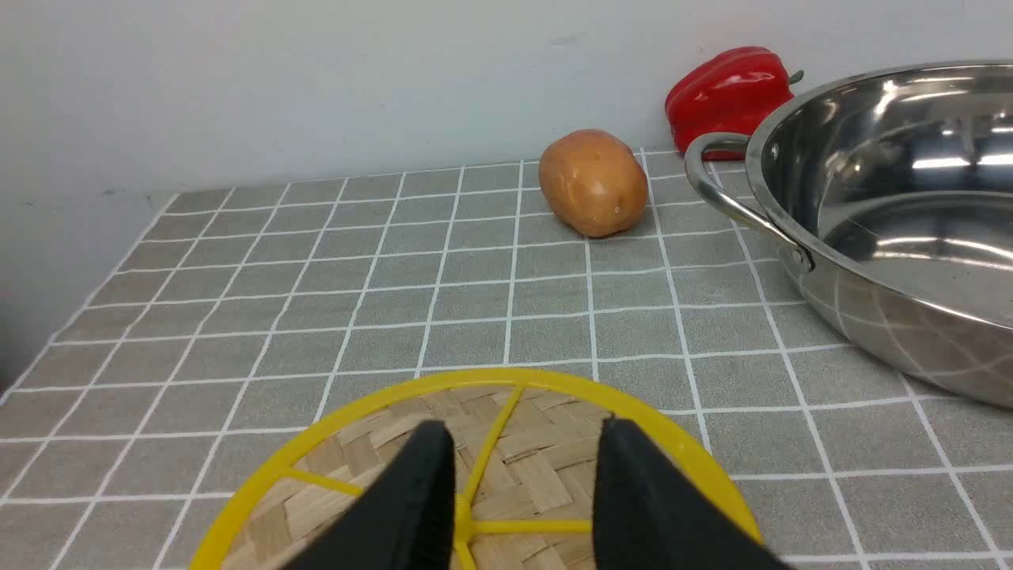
> Edge to edge, how wide is the brown potato? (Unit: centimetres) Just the number.
6.0
